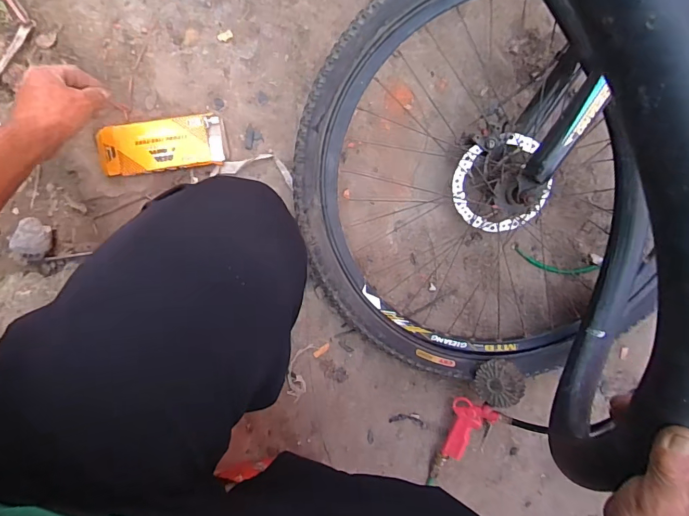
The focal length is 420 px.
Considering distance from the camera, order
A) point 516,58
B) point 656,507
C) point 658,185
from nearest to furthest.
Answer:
point 658,185 → point 656,507 → point 516,58

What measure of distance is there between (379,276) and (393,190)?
14.9 cm

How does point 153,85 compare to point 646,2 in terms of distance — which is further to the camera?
point 153,85

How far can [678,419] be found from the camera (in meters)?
0.273

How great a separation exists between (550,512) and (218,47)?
1.050 meters

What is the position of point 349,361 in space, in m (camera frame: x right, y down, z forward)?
(0.009, 0.180, 0.726)

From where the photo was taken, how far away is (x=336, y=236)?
63.7 centimetres

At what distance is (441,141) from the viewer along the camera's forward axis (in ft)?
2.264

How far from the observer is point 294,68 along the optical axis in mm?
675

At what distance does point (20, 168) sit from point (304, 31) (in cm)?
45.5

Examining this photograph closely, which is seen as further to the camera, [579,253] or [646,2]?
[579,253]

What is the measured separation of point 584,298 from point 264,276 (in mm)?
632

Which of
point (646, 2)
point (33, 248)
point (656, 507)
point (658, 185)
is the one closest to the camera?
point (646, 2)

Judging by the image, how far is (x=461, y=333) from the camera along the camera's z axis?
0.741 meters

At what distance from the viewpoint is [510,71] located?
707 millimetres

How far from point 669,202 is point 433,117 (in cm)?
53.9

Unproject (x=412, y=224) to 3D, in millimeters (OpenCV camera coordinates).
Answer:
(116, -57, 711)

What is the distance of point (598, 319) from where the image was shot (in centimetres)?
65.3

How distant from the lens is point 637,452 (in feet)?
1.038

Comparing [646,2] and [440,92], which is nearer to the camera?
[646,2]

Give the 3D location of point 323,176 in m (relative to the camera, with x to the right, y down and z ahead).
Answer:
(-0.030, -0.118, 0.602)

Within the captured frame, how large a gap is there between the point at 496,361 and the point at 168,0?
767 millimetres

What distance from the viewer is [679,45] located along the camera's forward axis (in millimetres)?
163
